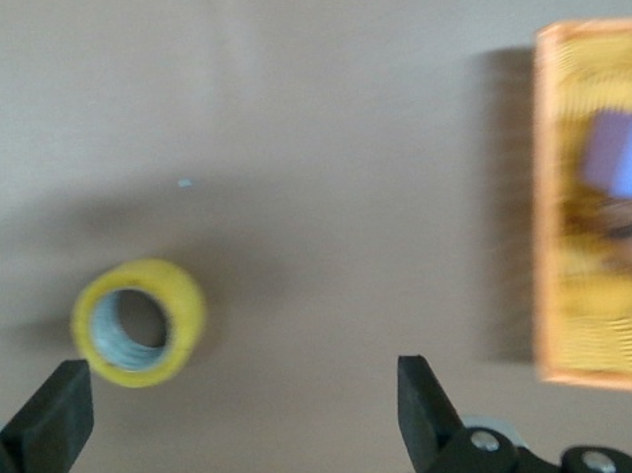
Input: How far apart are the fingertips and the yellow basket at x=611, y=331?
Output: 0.41 metres.
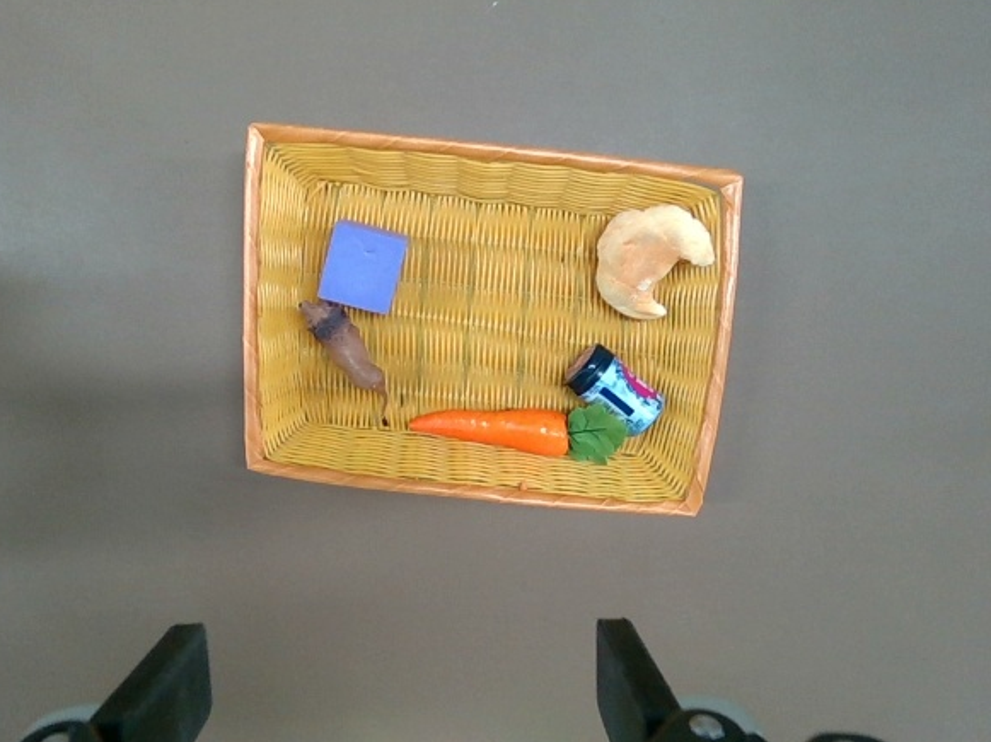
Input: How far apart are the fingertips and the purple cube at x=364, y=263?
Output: 0.40 metres.
